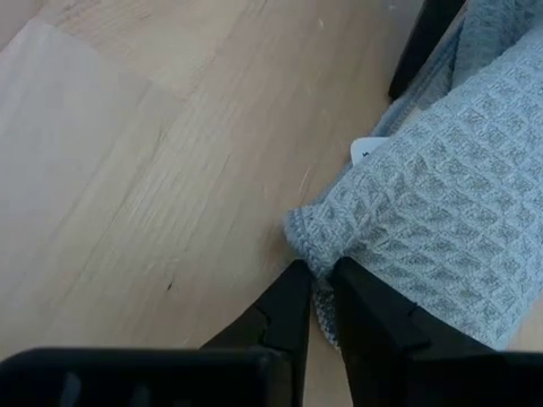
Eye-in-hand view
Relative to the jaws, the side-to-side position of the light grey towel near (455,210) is 1.5 in right.
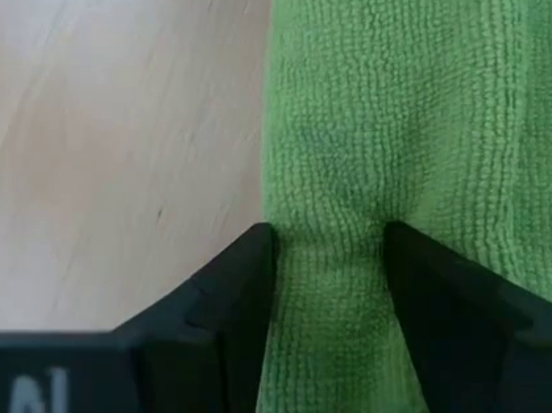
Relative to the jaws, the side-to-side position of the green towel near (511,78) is 1.7 in right.
